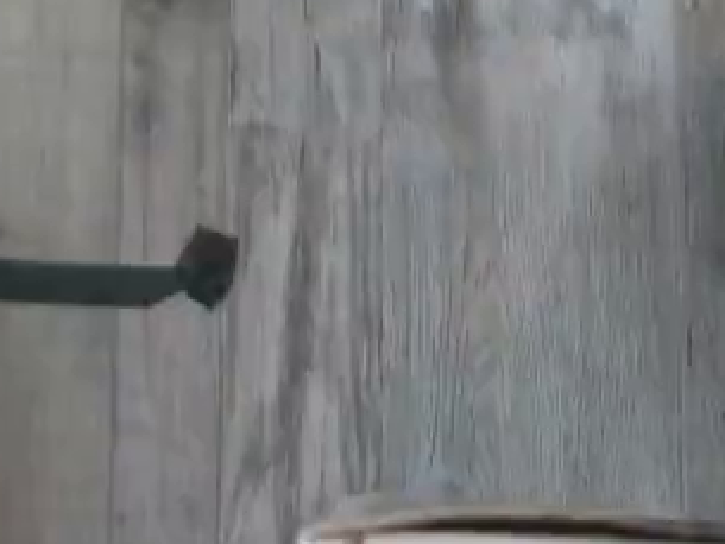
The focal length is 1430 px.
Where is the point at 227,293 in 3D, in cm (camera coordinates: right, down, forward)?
(-6.0, 0.9, 62.9)

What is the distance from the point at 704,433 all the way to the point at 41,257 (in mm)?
301

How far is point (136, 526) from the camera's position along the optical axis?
0.611 m

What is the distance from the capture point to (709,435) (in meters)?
0.633

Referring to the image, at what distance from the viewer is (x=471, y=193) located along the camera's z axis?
64.3 cm

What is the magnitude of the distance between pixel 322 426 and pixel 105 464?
0.096 m

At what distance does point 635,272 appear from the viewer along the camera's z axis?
64.2 cm

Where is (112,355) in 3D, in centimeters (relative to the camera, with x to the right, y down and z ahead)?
(-10.9, 3.6, 62.2)

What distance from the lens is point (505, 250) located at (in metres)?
0.640

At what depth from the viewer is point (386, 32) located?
65.2 centimetres

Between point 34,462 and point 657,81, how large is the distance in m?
0.324

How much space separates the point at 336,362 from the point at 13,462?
0.483ft

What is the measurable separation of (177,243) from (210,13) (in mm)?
105

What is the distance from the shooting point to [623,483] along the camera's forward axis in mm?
627

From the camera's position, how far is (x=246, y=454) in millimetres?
618

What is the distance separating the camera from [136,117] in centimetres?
63.9

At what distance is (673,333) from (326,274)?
155 millimetres

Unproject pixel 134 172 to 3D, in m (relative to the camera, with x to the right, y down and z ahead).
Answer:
(-0.101, -0.044, 0.636)
